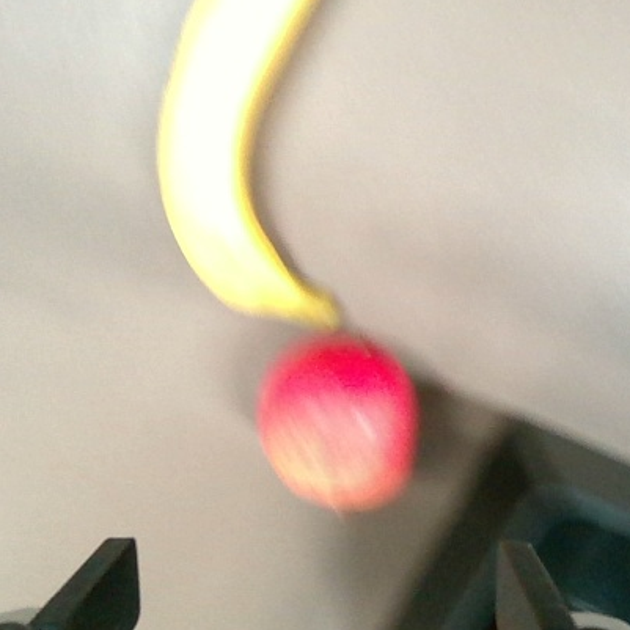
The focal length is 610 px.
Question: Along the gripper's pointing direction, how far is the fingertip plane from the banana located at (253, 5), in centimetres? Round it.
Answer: 11

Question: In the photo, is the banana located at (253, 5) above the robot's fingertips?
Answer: Yes

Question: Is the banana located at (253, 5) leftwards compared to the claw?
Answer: Yes

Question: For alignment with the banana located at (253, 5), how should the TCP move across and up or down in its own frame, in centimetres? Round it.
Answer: 3 to the left, 20 up

